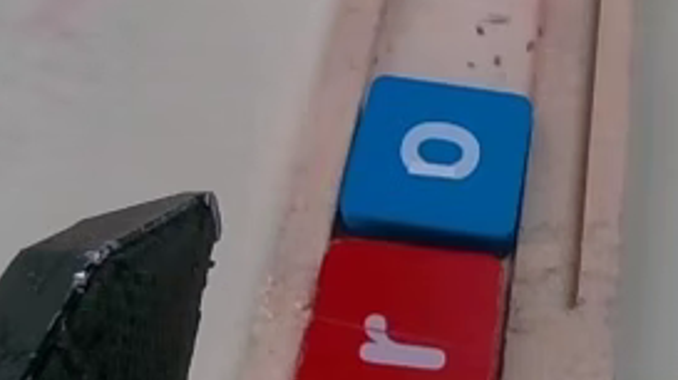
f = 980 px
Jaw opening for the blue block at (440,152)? 31 mm
